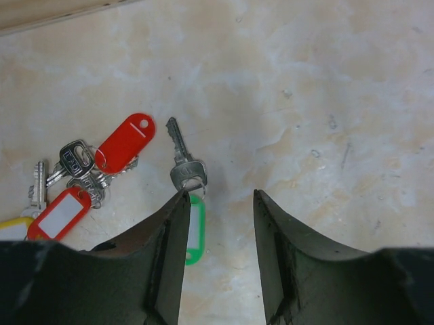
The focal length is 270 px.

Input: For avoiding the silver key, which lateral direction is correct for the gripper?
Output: Right.
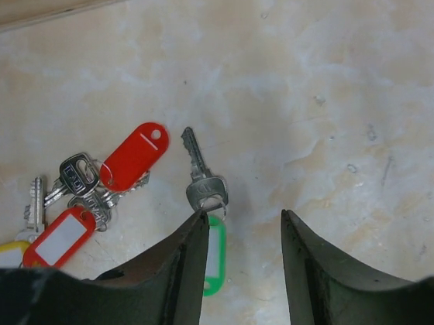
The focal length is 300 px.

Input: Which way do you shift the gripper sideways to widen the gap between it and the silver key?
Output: Right.
